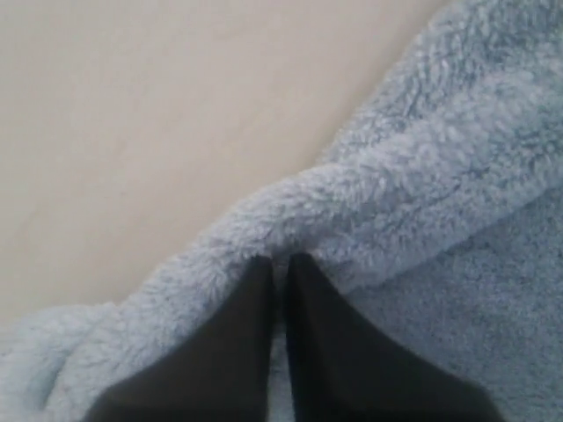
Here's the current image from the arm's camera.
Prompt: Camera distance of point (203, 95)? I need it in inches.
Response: 5.5 in

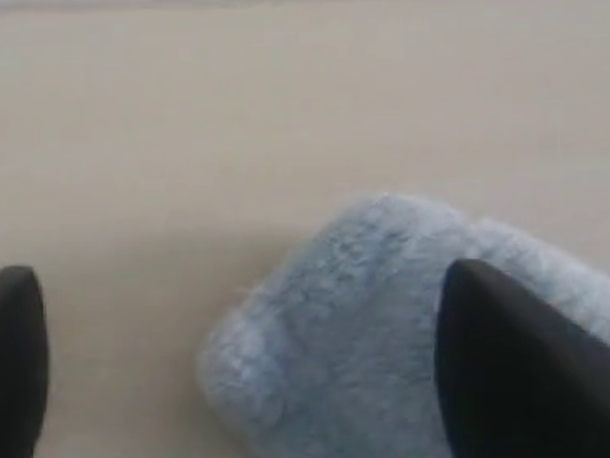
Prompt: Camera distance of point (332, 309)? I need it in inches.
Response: 6.3 in

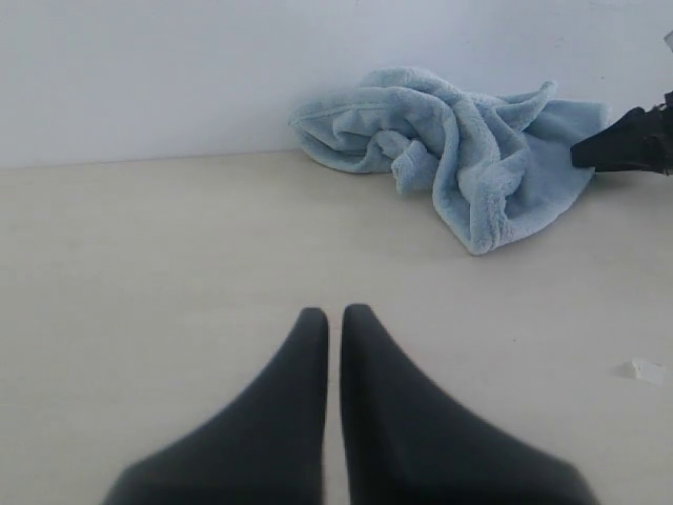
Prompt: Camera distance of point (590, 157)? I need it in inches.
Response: 19.4 in

